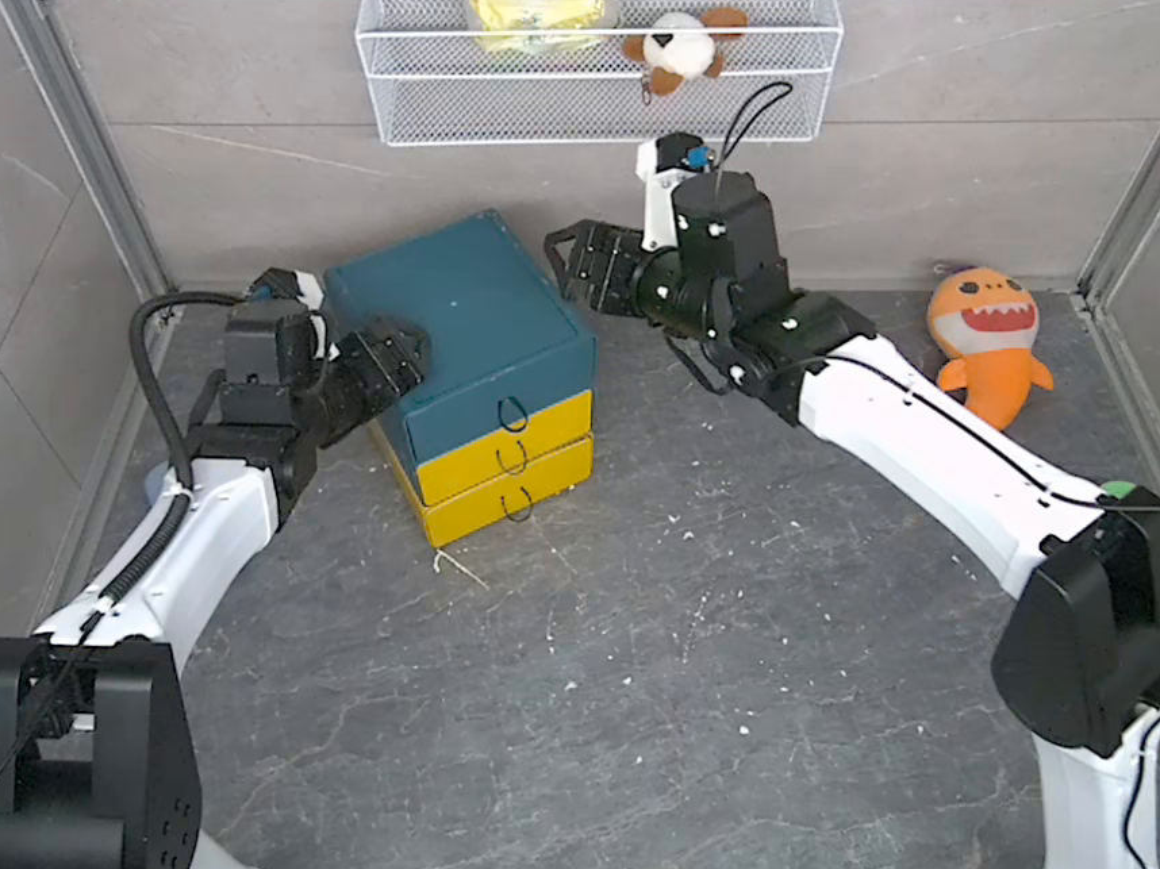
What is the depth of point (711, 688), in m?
0.907
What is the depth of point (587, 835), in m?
0.828
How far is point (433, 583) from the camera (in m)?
0.980
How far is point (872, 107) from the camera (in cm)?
106.7
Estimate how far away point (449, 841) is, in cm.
82.6
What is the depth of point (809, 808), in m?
0.840
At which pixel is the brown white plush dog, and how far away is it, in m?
(676, 49), 0.873 m
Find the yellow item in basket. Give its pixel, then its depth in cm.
(504, 22), 85.5 cm
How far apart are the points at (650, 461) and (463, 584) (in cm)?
24.2
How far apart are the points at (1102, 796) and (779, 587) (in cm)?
42.3
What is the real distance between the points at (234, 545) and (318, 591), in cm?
40.7
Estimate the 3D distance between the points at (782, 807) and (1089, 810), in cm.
31.0
